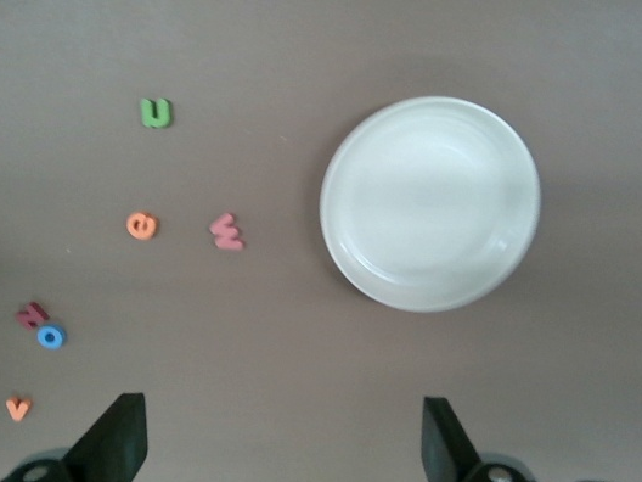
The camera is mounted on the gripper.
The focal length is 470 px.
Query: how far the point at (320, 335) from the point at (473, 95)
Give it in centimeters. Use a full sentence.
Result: Measured in 3D, the distance from the point at (320, 335) to the point at (473, 95) is 28 centimeters.
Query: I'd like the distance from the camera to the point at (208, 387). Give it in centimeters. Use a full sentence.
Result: The distance between the lens and the point at (208, 387) is 51 centimeters.
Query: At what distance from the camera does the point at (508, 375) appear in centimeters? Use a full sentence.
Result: The point at (508, 375) is at a depth of 51 centimeters.
